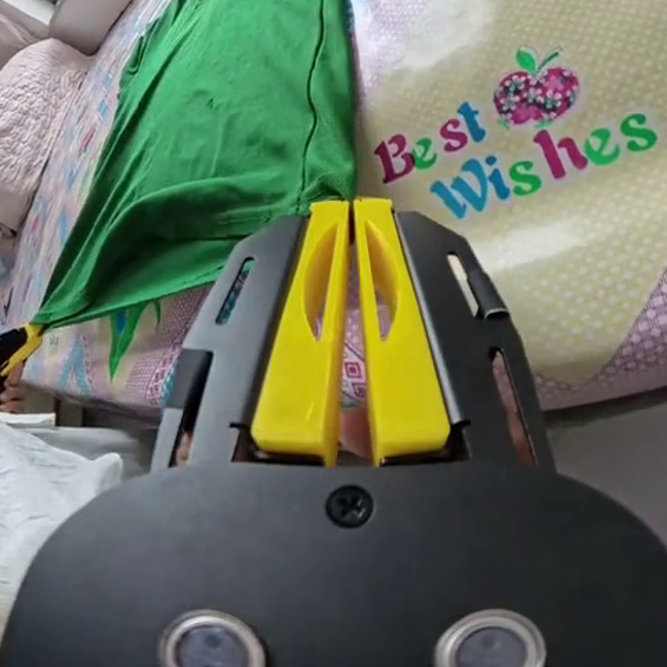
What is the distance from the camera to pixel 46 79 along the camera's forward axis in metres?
1.807

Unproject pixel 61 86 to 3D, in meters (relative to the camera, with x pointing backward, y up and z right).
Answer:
(-1.883, 1.467, -1.894)

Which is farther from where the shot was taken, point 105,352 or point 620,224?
point 105,352

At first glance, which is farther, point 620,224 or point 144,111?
point 144,111

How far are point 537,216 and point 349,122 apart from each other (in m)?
0.137

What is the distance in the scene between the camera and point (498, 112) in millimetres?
164

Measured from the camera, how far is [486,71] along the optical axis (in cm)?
16.5

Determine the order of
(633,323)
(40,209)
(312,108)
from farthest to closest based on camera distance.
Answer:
(40,209), (312,108), (633,323)

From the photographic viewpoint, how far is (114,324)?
47.2 cm

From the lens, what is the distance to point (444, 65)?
181 millimetres

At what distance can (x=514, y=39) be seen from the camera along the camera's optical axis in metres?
0.152

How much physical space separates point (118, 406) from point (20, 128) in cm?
247.5

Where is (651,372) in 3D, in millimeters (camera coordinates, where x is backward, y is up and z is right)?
(-129, -26, 127)

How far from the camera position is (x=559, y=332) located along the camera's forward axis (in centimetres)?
14.8

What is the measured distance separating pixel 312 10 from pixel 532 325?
32.7 cm

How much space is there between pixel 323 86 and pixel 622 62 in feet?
0.643

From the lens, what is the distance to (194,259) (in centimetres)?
31.7

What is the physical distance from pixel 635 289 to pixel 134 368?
0.445 meters

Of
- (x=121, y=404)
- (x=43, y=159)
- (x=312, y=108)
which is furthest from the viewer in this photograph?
(x=43, y=159)

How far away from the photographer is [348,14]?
24.2 cm

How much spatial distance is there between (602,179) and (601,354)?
0.254 feet

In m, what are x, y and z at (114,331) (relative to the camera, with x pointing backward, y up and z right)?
(-0.469, -0.012, -0.281)

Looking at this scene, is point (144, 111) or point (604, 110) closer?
point (604, 110)
